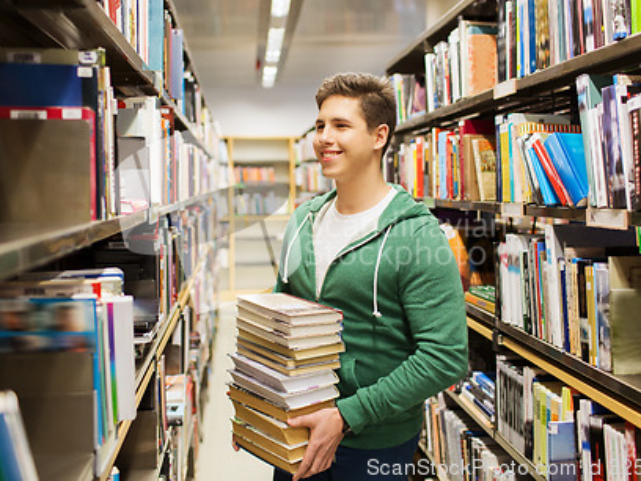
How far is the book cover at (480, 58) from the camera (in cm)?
230.5
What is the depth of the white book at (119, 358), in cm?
89.8
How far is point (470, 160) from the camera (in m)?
2.37
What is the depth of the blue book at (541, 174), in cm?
169.4
